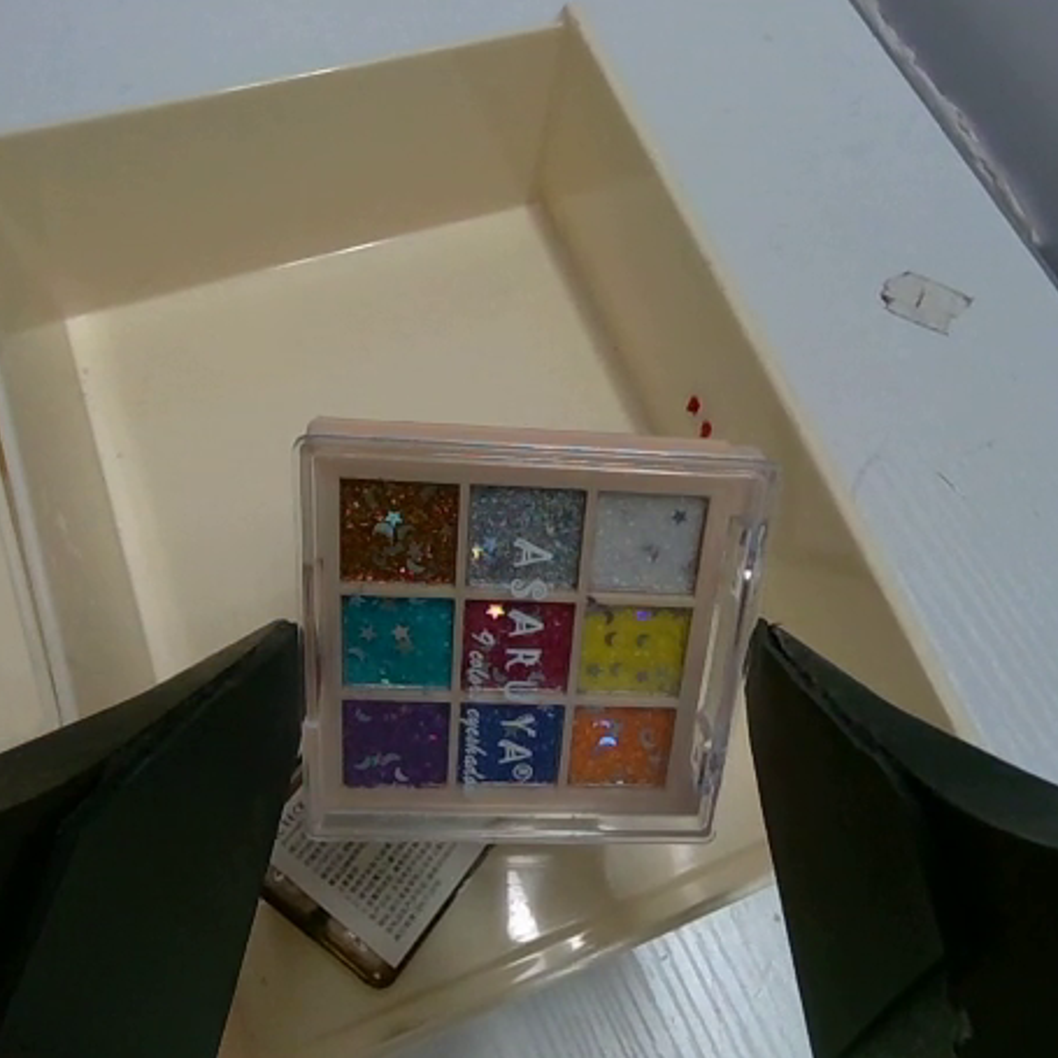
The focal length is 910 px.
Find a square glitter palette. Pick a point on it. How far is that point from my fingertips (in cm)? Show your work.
Where the fingertips would meet: at (524, 647), depth ≈ 14.9 cm
Square glitter palette: at (529, 601), depth ≈ 13.9 cm
Forward = object depth - fingertip depth = 13.9 - 14.9 = -1.0 cm
Right of the fingertips ≈ 0.1 cm
Down from the fingertips ≈ -0.8 cm
Total distance = √(forward² + right² + down²) = √((-1.0)² + 0.1² + (-0.8)²) = 1.3 cm
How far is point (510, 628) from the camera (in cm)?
14.0
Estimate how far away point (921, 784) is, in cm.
8.4
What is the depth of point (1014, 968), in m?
0.063
